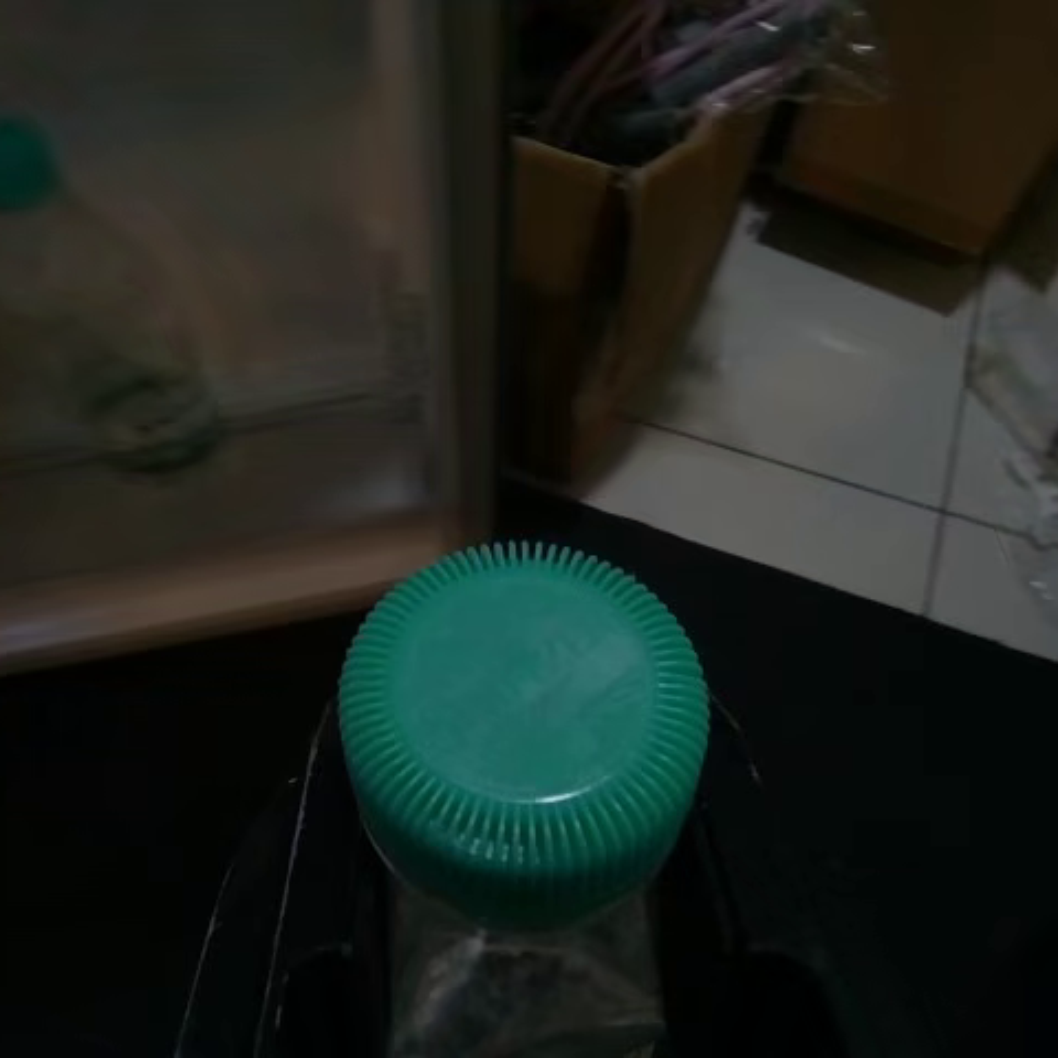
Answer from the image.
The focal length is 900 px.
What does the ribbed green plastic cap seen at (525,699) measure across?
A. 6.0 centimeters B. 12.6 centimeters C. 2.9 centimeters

C.

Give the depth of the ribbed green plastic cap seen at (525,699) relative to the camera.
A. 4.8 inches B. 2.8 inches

B.

